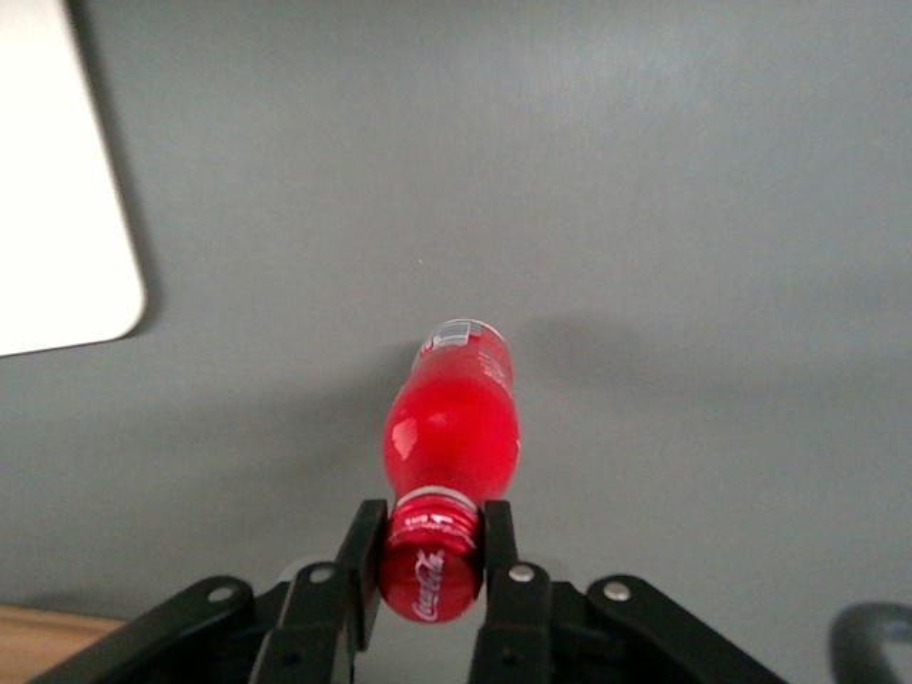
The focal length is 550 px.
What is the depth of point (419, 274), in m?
0.395
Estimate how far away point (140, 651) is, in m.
0.087
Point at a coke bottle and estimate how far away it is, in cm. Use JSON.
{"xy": [451, 438], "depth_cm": 16.7}
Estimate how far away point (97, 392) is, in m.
0.407
